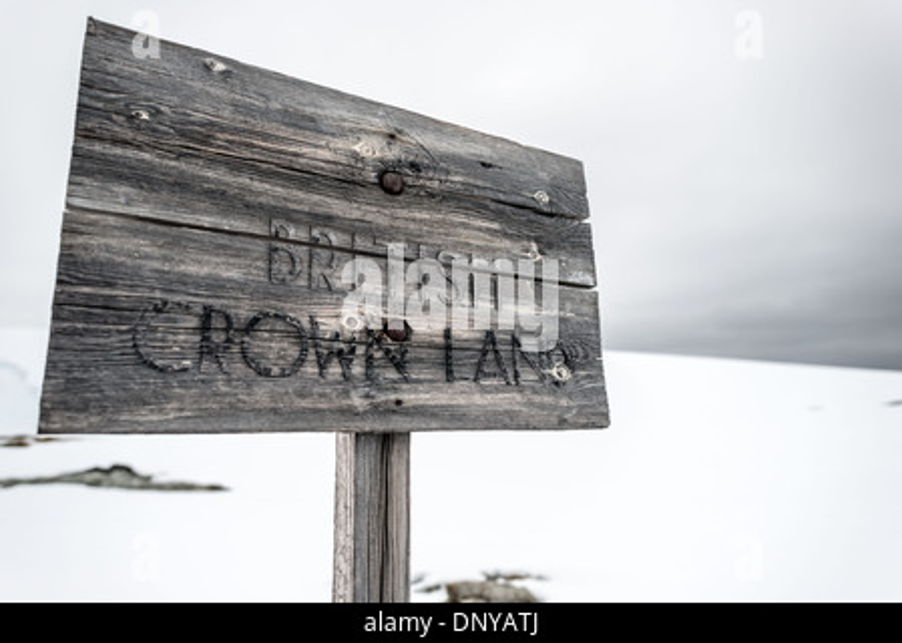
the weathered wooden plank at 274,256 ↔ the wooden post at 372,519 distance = 0.30 m
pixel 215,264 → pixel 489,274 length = 0.33 m
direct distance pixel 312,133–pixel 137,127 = 0.18 m
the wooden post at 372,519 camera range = 0.77 m
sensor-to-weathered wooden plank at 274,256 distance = 0.71 m
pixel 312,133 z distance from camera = 0.77 m
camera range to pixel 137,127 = 0.67 m
